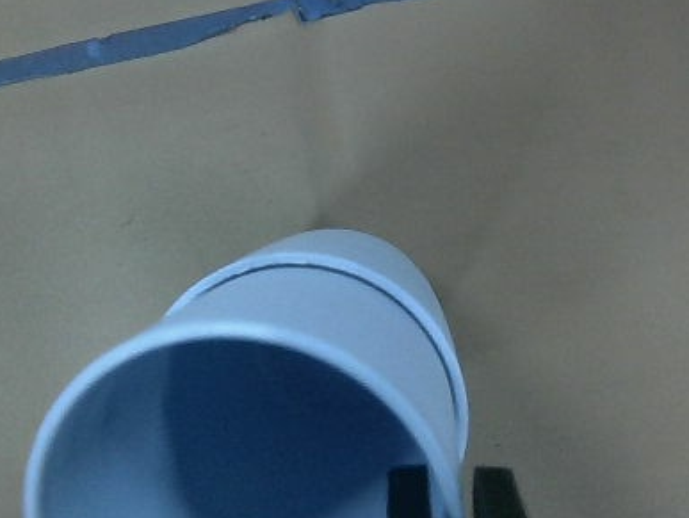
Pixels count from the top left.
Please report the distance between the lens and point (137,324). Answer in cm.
about 30.7 centimeters

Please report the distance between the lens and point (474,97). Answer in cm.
about 27.7 centimeters

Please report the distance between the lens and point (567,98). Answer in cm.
about 27.3 centimeters

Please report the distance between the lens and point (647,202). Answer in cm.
about 27.5 centimeters

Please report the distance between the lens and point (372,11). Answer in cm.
about 27.7 centimeters

